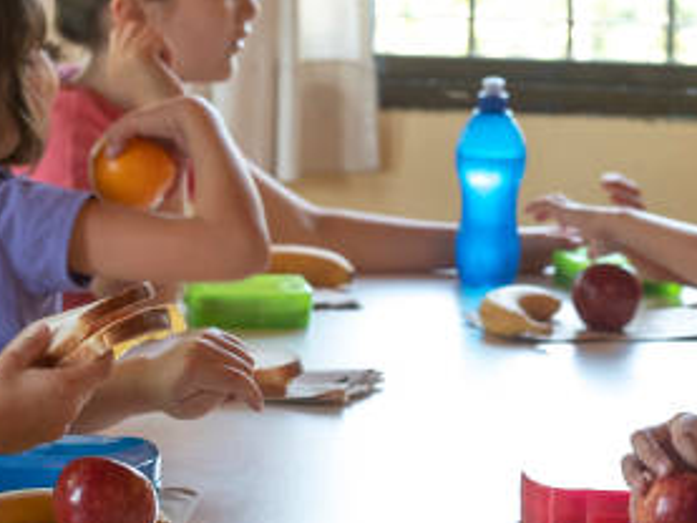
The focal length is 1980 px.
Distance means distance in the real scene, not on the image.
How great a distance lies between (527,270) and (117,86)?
770mm

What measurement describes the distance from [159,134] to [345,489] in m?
0.90

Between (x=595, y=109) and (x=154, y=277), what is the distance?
1.93 metres

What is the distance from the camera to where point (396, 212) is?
4128 mm

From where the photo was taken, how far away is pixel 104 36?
9.46ft

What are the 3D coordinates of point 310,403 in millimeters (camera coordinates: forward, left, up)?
(2047, 39, -147)

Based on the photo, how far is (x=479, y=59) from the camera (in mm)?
4120

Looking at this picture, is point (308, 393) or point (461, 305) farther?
point (461, 305)

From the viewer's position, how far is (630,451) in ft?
6.02

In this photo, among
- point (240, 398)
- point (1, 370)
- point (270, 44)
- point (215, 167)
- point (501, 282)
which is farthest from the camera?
point (270, 44)

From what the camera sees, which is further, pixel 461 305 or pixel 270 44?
pixel 270 44

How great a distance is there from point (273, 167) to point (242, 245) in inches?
62.9

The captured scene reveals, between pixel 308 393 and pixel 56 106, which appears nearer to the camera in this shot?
pixel 308 393

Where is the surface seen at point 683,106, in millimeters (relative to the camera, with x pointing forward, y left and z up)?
(4105, -689, 319)

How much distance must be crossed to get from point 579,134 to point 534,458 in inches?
92.5

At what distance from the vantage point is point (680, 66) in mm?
4117

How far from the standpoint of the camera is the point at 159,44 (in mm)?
2822

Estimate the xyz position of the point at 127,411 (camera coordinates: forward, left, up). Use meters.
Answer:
(1.87, 0.21, -0.14)

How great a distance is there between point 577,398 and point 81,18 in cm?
112

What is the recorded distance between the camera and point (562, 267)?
3.08m

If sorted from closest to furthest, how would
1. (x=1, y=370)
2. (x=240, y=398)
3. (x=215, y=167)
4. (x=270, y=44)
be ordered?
(x=1, y=370)
(x=240, y=398)
(x=215, y=167)
(x=270, y=44)

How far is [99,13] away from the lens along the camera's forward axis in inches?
114

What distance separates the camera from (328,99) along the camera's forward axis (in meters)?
4.01
